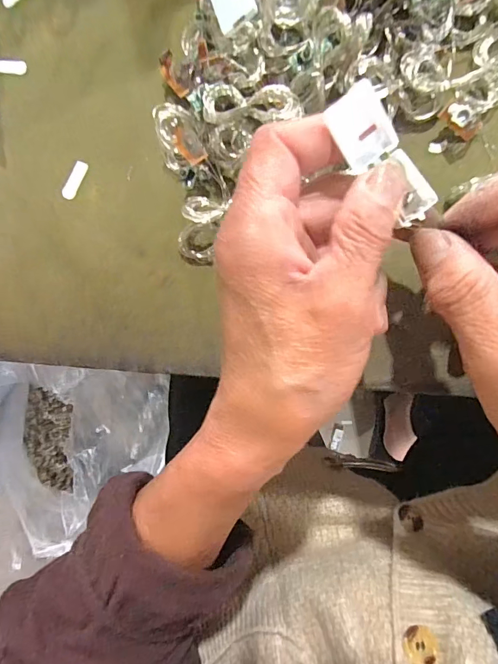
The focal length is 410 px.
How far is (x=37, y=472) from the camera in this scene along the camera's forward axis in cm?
78.4

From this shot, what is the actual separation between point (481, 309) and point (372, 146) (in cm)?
7.3

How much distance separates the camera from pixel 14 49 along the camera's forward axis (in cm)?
25.8

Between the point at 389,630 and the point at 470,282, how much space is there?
21.9 centimetres

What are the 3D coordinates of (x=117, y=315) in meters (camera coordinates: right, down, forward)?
(-0.073, -0.009, 0.232)

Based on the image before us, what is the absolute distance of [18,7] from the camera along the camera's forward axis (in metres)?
0.258

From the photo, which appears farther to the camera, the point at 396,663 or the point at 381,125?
the point at 396,663

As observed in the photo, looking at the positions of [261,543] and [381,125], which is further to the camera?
[261,543]

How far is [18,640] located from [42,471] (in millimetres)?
656

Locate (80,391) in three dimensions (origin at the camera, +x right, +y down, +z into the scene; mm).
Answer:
(-295, 105, 728)

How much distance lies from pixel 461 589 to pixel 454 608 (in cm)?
1.7

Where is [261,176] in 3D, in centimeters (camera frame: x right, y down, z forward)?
(0.5, -5.6, 14.8)

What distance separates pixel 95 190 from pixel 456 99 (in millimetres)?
199

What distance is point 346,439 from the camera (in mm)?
877

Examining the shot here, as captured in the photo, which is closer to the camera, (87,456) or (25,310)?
(25,310)

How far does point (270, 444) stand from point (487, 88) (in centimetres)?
20.5

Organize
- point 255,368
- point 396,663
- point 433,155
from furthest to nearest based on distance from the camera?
point 396,663, point 433,155, point 255,368

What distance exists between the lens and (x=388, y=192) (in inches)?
6.09

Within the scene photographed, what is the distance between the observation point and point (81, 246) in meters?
0.238

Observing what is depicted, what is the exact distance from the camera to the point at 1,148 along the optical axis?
25.2 centimetres

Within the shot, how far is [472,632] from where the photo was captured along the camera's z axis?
236mm

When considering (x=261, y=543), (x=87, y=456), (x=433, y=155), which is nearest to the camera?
(x=433, y=155)

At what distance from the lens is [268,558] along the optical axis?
0.332m
